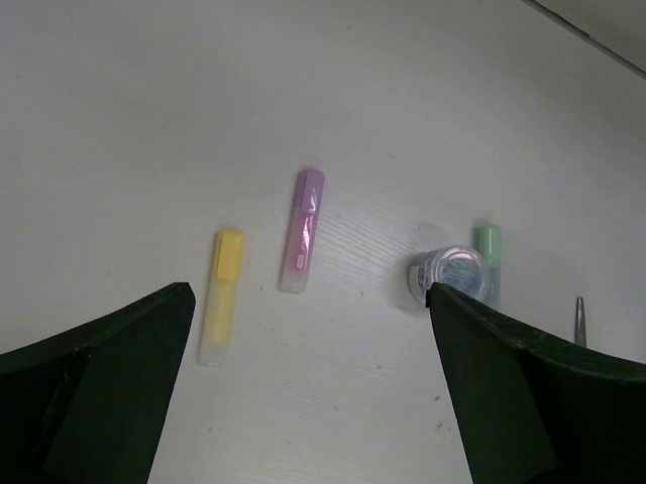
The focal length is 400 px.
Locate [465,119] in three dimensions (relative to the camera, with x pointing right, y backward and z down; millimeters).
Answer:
(158, -444, -145)

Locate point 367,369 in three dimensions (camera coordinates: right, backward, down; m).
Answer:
(0.040, -0.380, 0.117)

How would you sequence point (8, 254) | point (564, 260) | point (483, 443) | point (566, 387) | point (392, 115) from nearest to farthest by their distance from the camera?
point (566, 387), point (483, 443), point (8, 254), point (392, 115), point (564, 260)

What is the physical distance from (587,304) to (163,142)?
19.39 inches

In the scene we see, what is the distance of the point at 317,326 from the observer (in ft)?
1.221

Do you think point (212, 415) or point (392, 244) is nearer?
point (212, 415)

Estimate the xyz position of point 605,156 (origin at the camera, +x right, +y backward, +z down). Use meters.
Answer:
(0.353, -0.493, -0.115)

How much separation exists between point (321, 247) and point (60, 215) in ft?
0.743

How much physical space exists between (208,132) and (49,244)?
16.4 centimetres

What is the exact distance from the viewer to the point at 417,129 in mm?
426

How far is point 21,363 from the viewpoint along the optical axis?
0.074m

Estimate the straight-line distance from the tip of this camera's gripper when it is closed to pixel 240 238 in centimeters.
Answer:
21.6

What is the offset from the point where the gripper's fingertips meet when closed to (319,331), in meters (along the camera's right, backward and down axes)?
(0.000, -0.222, 0.062)

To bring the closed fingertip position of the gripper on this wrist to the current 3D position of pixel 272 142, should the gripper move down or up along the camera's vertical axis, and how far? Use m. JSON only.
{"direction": "up", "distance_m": 0.118}

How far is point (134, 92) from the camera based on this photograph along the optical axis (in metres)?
0.354

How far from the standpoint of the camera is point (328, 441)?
0.362 m

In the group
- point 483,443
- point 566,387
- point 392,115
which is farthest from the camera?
point 392,115

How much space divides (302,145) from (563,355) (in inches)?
13.45

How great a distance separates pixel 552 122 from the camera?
0.477 meters

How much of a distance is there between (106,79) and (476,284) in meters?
0.386

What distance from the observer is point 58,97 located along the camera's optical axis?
337 millimetres

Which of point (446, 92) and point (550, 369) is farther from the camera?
point (446, 92)

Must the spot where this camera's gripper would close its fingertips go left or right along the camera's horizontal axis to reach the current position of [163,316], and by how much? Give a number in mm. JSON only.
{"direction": "left", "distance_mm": 45}

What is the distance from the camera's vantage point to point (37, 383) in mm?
70

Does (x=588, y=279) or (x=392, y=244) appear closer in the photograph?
(x=392, y=244)

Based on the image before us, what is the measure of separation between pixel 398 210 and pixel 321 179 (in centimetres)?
8.8

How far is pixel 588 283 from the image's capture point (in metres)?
0.462
